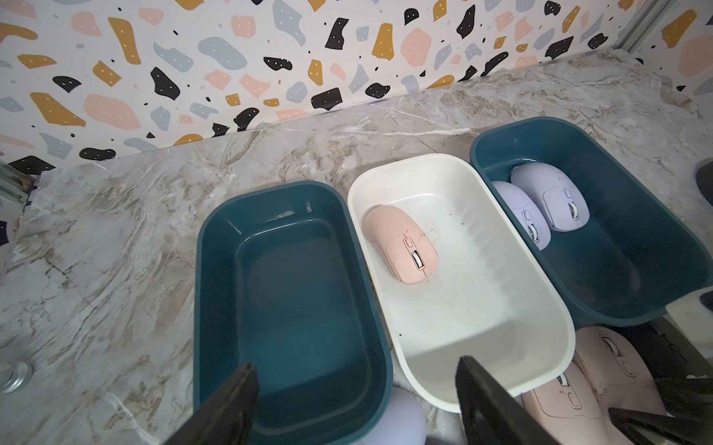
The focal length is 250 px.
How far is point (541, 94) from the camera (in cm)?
46.0
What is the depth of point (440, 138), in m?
0.417
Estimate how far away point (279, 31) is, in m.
0.359
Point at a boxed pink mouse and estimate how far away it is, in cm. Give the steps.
Pixel: (401, 244)
Endpoints: (373, 207), (426, 278)
Size in pixels = √((426 - 373)² + (278 - 207)²) = 89 px
True size ≈ 10.6 cm
Distance from the camera = focal length · true size / size in pixels = 250 · 10.6 / 89 = 29.8 cm
